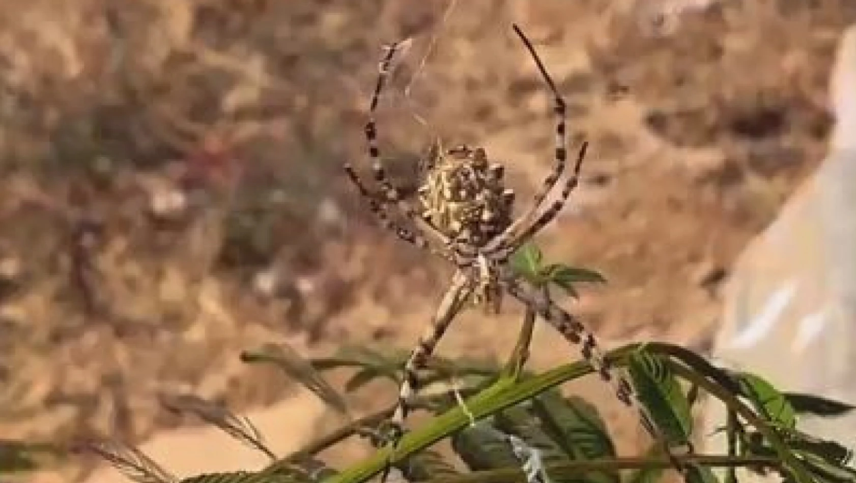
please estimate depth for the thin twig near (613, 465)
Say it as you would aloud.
three hundred fifty millimetres
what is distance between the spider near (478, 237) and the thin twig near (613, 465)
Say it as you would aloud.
thirty-six millimetres
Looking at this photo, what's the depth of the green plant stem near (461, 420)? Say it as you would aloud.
three hundred forty-seven millimetres
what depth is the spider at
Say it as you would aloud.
three hundred fifty-one millimetres
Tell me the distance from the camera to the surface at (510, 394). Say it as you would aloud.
three hundred forty-nine millimetres
